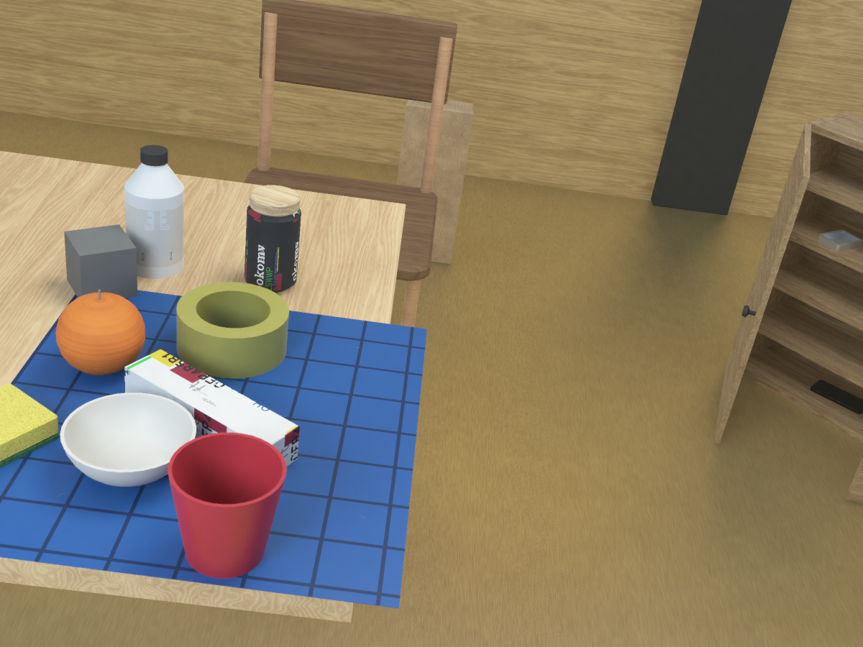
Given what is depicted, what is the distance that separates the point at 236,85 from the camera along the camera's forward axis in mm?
3597

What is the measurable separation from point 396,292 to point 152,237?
1.761 m

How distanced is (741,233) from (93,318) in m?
2.983

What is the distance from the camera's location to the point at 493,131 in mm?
3638

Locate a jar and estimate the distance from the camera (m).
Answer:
(272, 237), 1.155 m

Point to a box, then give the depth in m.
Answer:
(211, 402), 0.936 m

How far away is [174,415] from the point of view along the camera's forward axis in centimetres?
92.8

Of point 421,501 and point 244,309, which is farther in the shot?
point 421,501

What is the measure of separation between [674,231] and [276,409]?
9.000 ft

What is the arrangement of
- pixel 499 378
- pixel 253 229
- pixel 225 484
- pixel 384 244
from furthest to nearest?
pixel 499 378
pixel 384 244
pixel 253 229
pixel 225 484

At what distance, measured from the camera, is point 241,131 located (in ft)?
12.086

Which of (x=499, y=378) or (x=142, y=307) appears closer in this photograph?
(x=142, y=307)

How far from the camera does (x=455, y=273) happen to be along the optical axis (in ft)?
10.025

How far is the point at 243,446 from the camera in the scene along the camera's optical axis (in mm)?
828

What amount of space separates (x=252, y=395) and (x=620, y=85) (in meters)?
2.792

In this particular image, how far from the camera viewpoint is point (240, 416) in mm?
923

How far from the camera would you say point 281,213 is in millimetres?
1145

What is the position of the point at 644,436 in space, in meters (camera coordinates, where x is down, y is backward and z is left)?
(0.271, -2.458, -0.509)

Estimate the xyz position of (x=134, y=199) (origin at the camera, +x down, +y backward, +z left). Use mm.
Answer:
(-138, -1144, 331)
